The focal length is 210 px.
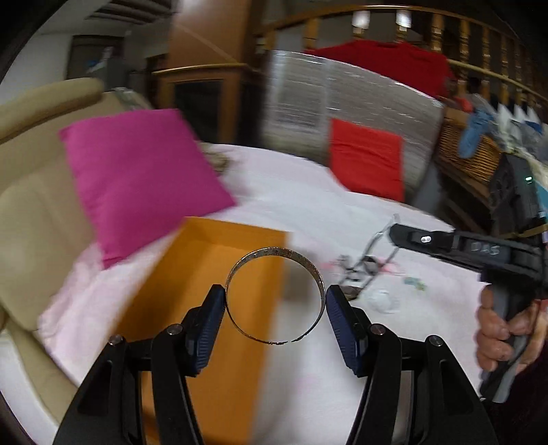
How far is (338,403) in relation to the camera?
208 millimetres

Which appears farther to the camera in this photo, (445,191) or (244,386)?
(445,191)

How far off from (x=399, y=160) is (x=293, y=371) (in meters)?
1.08

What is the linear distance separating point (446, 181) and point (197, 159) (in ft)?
4.62

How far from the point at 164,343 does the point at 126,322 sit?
241 mm

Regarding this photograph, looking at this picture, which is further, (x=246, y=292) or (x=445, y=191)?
(x=445, y=191)

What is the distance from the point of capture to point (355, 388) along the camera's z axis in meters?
0.22

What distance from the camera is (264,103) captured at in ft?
3.14

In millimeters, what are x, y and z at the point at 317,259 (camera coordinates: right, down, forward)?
(92, 51, 429)

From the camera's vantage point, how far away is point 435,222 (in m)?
0.70

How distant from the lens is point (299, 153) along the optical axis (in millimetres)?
1108

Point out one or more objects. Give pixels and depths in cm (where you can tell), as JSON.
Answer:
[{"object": "red cushion", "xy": [366, 157], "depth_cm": 89.2}, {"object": "orange box", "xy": [219, 274], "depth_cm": 36.4}, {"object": "metal bangle", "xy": [274, 295]}, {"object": "magenta cushion", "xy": [136, 181], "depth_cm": 35.3}]

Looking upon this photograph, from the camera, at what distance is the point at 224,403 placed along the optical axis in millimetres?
200

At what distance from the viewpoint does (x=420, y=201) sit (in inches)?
44.78

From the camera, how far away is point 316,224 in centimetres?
54.8

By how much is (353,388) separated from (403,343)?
0.24 metres

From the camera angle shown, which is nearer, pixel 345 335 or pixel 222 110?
pixel 345 335

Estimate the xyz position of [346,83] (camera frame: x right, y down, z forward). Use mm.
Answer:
(371, -769, 812)
